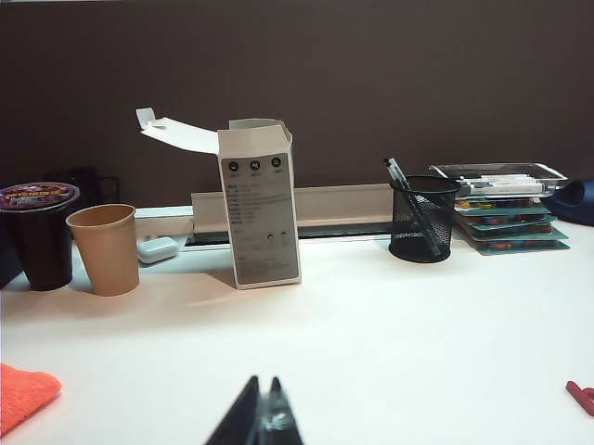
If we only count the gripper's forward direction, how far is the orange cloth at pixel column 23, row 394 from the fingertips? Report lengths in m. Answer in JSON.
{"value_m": 0.158}
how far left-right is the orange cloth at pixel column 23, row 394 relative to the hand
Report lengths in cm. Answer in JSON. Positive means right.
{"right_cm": -21.4}
